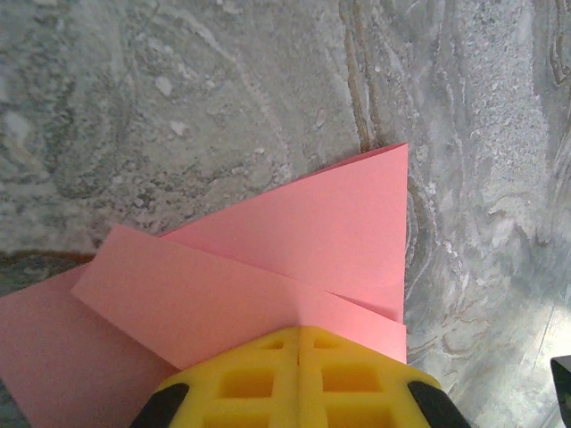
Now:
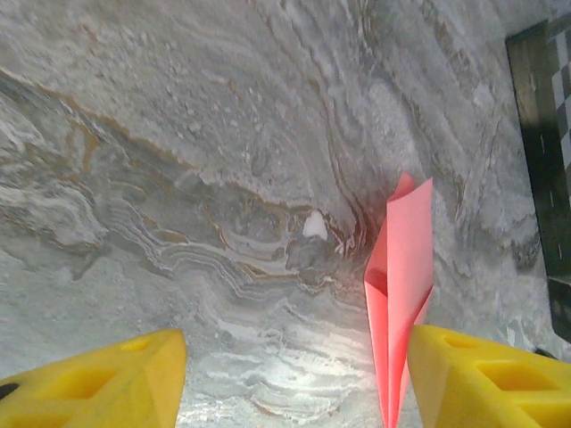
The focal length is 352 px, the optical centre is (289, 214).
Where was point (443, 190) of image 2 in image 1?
[552, 112]
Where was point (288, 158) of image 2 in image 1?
[212, 103]
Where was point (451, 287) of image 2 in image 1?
[525, 267]
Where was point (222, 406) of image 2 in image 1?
out of view
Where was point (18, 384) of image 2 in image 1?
on the gripper
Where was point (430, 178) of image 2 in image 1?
[540, 94]
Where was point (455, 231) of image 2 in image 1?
[550, 181]
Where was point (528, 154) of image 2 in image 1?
out of view
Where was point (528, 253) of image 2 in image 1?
out of view
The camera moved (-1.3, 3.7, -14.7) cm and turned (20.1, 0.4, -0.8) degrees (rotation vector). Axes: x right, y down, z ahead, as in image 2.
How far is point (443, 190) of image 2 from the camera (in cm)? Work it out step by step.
Same point in image 1: (552, 112)
Lens distortion: small
With the camera's turn undone = (552, 112) rotated by (-20.1, -0.4, 0.8) degrees = (539, 242)
Parallax in x = 539 - 443 = 96 px
Pixels from centre = 539 - 289 = 250 px
Depth = (focal length × move right - pixels from centre × move ahead) / parallax = (352 × (-1.3) - 250 × (-14.7)) / 96 = (-457.6 - (-3675)) / 96 = 3217.4 / 96 = 33.5 cm
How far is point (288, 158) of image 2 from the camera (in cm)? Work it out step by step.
Same point in image 1: (212, 103)
Lens distortion: small
With the camera's turn undone = (212, 103) rotated by (-20.1, -0.4, 0.8) degrees = (214, 229)
Parallax in x = 214 - 288 = -74 px
Pixels from centre = 214 - 289 = -75 px
Depth = (focal length × move right - pixels from centre × move ahead) / parallax = (352 × (-1.3) - (-75) × (-14.7)) / (-74) = (-457.6 - 1102.5) / (-74) = -1560.1 / (-74) = 21.1 cm
